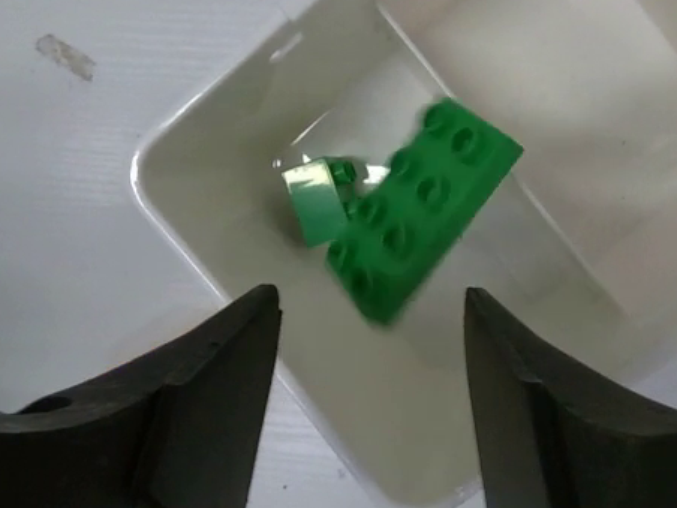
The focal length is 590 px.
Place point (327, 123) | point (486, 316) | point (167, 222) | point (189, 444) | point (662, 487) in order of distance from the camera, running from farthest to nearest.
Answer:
point (327, 123) > point (167, 222) > point (486, 316) > point (189, 444) > point (662, 487)

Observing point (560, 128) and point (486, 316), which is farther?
point (560, 128)

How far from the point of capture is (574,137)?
0.759ft

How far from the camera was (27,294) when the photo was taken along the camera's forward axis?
0.961ft

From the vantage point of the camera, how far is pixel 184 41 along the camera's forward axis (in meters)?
0.260

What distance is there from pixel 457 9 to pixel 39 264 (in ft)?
0.732

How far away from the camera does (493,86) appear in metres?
0.234

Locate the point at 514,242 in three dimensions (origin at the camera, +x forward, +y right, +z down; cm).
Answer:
(24.3, 7.4, -0.5)

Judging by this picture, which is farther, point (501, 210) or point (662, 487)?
point (501, 210)

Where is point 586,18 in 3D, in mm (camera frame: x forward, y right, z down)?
(224, 100, -95)

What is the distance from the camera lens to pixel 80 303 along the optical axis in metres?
0.289

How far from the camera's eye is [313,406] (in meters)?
0.176

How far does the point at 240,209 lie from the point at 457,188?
91mm

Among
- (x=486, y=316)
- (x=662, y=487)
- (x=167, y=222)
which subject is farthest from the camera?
(x=167, y=222)

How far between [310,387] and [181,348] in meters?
0.081

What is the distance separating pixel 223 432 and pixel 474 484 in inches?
3.64

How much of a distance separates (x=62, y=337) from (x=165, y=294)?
5.7 centimetres

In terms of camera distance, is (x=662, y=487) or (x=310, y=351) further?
(x=310, y=351)

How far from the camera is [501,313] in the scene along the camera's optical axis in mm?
121

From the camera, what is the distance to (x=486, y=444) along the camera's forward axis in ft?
0.381

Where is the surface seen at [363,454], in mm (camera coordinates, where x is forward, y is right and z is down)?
(179, 8, 60)

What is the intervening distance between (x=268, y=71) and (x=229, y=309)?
0.085 metres

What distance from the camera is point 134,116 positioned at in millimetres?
270
